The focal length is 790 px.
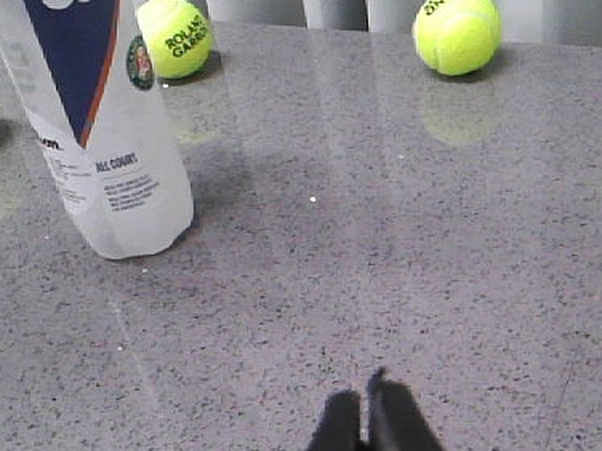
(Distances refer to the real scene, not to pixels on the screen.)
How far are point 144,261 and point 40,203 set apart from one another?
0.118 m

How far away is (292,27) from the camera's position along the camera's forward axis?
0.764 metres

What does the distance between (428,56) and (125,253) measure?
28.4cm

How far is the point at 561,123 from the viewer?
1.793 feet

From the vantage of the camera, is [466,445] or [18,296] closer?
[466,445]

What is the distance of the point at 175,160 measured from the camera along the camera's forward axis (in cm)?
47.2

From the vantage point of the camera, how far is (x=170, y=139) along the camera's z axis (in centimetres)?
46.7

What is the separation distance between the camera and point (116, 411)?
0.389 m

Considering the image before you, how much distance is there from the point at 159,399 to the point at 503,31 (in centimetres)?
45.9

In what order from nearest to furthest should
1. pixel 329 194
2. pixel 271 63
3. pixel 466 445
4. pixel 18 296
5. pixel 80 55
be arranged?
pixel 466 445
pixel 80 55
pixel 18 296
pixel 329 194
pixel 271 63

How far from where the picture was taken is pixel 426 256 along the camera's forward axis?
0.449m

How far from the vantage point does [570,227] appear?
45.0cm

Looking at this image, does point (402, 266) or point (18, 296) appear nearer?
point (402, 266)

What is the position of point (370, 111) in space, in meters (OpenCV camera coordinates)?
(0.054, -0.088, 0.603)

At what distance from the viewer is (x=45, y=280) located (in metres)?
0.487

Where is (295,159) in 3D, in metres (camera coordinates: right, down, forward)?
(-0.004, -0.047, 0.561)

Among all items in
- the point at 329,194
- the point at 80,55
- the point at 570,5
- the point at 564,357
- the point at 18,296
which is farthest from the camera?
the point at 570,5

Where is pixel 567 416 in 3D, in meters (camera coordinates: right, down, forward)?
(0.118, 0.085, 0.343)

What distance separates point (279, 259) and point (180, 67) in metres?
0.266

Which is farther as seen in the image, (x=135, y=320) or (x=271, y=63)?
(x=271, y=63)

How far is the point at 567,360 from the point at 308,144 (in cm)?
26.9

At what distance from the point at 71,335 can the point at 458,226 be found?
0.229 meters

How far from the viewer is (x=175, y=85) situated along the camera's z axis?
69.1cm
